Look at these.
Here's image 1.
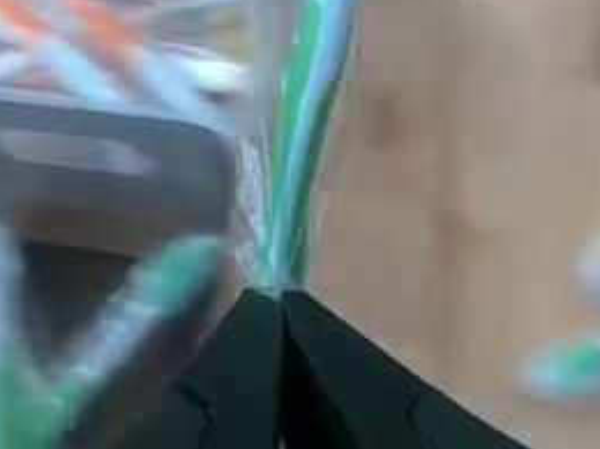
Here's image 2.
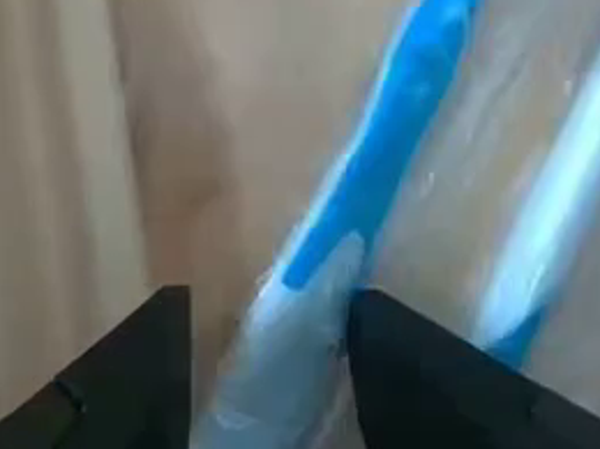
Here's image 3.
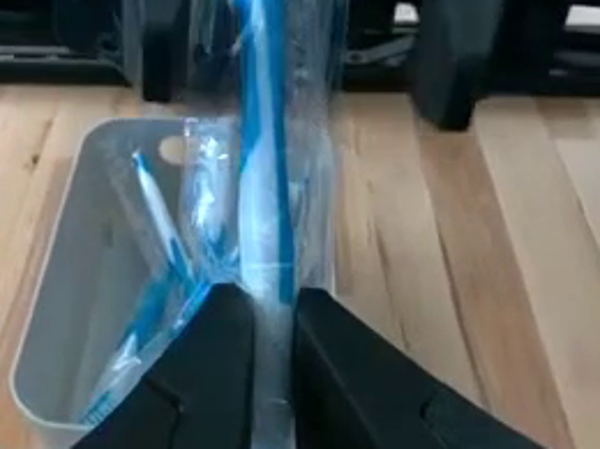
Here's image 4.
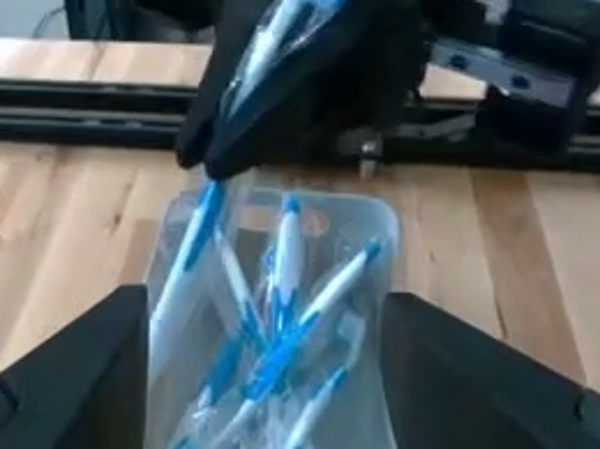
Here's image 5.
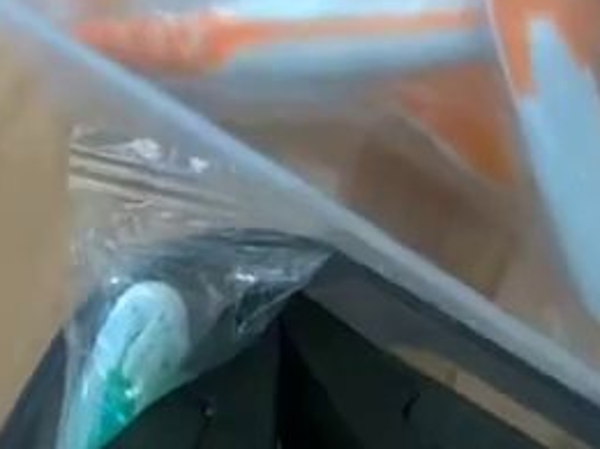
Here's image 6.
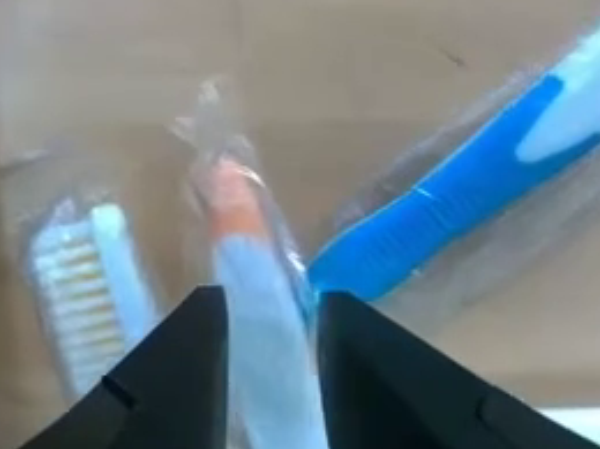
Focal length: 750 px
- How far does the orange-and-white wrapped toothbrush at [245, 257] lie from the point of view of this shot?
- roughly 12.4 cm
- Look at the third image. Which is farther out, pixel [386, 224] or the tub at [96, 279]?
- pixel [386, 224]
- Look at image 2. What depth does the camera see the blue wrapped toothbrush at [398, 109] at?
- roughly 12.2 cm
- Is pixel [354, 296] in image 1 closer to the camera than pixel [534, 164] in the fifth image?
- no
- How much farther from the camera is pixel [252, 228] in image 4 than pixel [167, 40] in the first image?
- 14.0 cm
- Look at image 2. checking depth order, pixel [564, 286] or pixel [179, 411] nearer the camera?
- pixel [179, 411]
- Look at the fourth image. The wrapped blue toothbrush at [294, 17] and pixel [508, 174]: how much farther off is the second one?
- roughly 38.6 cm
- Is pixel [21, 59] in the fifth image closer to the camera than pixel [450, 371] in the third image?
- yes
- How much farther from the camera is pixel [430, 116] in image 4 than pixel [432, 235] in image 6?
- 52.2 cm
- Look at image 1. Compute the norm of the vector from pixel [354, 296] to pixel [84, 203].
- roughly 11.5 cm
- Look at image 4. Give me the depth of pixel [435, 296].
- roughly 52.0 cm
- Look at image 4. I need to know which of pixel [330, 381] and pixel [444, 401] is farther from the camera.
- pixel [330, 381]
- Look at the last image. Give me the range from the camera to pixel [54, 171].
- roughly 12.4 cm
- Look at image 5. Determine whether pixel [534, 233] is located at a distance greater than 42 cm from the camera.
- no
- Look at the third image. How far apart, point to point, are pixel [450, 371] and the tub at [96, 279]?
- roughly 19.4 cm
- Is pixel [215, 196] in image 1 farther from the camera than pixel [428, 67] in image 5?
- yes
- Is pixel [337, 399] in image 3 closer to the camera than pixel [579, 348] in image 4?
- yes
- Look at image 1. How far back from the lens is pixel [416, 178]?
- roughly 34.1 cm
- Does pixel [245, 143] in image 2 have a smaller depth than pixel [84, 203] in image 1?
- yes
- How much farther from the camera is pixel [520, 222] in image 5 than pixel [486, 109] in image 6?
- 6.4 cm
